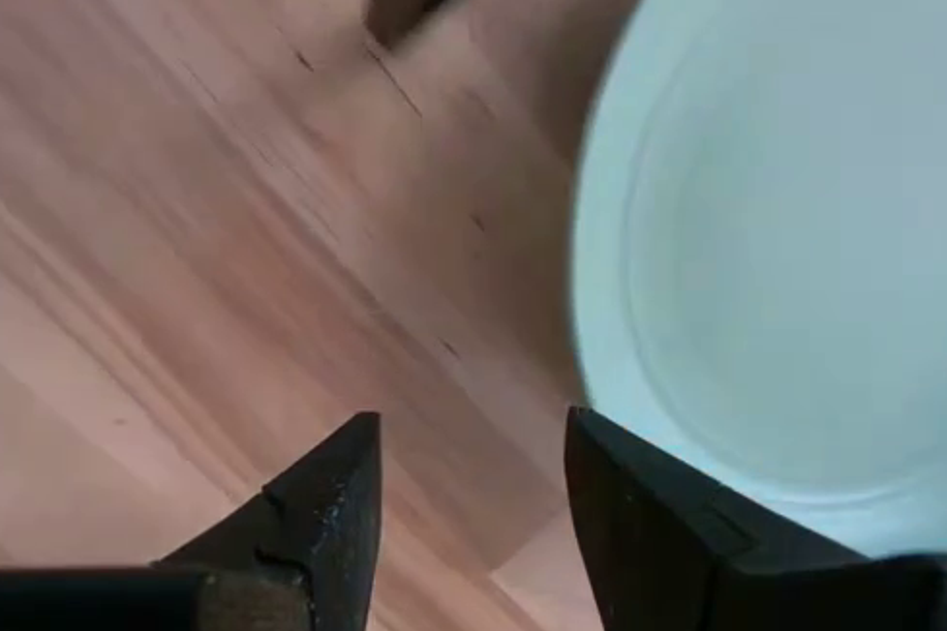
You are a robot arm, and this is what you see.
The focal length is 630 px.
Input: Would the hand remain short of the pale green plate at (812, 252) following a 4.7 centimetres forward move along its axis?
Output: Yes.
Input: By how much, and which way, is the pale green plate at (812, 252) off to the side of the gripper in centimeters? Round it.
Output: 10 centimetres right.
